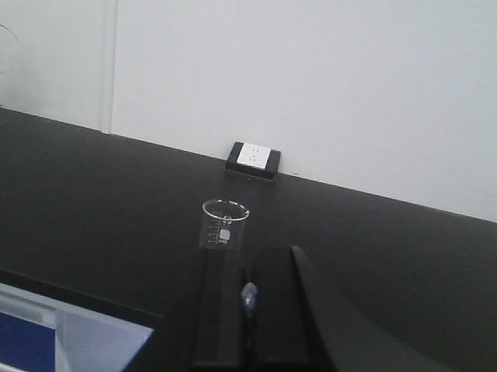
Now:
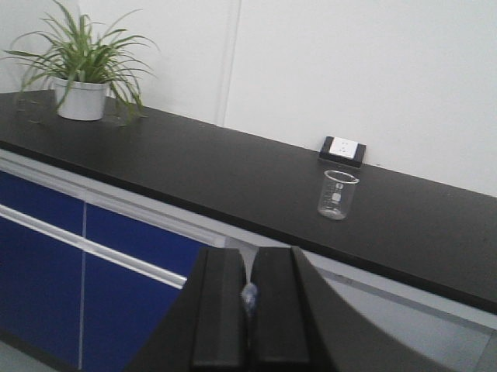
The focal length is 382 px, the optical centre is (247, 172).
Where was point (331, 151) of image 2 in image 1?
[239, 161]
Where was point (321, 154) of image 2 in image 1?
[228, 164]
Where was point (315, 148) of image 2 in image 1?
[223, 156]
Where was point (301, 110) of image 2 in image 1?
[203, 111]
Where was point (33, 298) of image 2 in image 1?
out of view
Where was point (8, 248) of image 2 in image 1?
out of view
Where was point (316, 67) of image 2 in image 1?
[217, 58]
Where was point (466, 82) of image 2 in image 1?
[389, 74]
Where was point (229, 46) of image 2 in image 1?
[108, 32]
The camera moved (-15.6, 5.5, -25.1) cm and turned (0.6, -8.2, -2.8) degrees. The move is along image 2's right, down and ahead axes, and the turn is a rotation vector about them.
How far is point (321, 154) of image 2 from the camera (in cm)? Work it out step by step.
In image 1: (228, 164)
Lens distortion: small
Without the rotation = (228, 164) rotated by (-0.6, 8.2, 2.8) degrees = (283, 168)
Parallax in x = 283 - 321 = -38 px
Pixels from centre = 283 - 247 = 36 px
Depth = (focal length · move right - pixels from centre · move ahead) / parallax = (382 · (-15.6) - 36 · (-25.1)) / (-38) = (-5959.2 - (-903.6)) / (-38) = -5055.6 / (-38) = 133.0 cm
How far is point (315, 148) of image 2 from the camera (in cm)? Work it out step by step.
In image 1: (223, 156)
Lens distortion: small
Without the rotation = (223, 156) rotated by (-0.6, 8.2, 2.8) degrees = (278, 160)
Parallax in x = 278 - 315 = -37 px
Pixels from centre = 278 - 247 = 31 px
Depth = (focal length · move right - pixels from centre · move ahead) / parallax = (382 · (-15.6) - 31 · (-25.1)) / (-37) = (-5959.2 - (-778.1)) / (-37) = -5181.1 / (-37) = 140.0 cm
